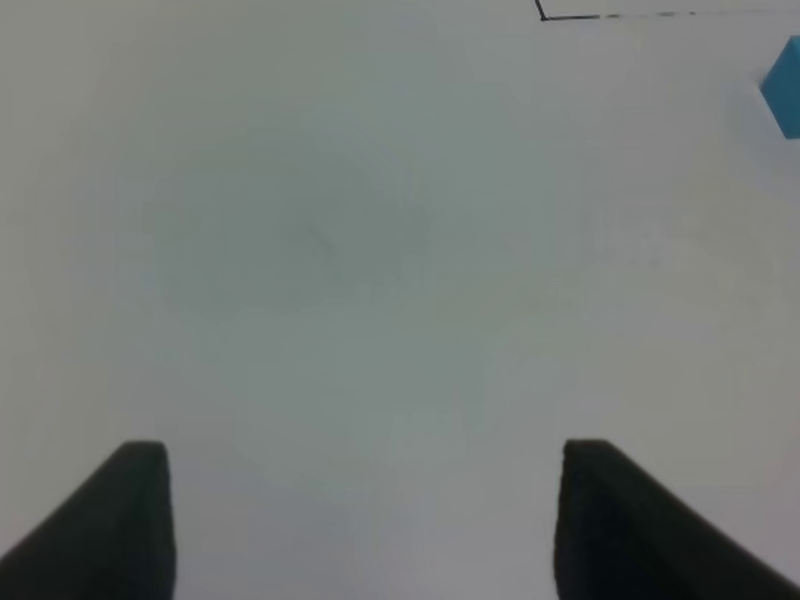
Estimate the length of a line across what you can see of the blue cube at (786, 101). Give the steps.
True size: about 5.2 cm
Endpoints: (786, 43), (786, 138)
Apparent size = 138 - 43 = 95 px
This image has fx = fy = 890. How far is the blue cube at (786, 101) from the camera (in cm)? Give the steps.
Distance = focal length * true size / apparent size = 890 * 5.2 / 95 = 48.7 cm
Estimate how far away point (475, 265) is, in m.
0.436
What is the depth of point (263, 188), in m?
0.454
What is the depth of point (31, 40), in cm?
50.2
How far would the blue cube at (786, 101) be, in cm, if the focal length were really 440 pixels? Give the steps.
Distance = focal length * true size / apparent size = 440 * 5.2 / 95 = 24.1 cm
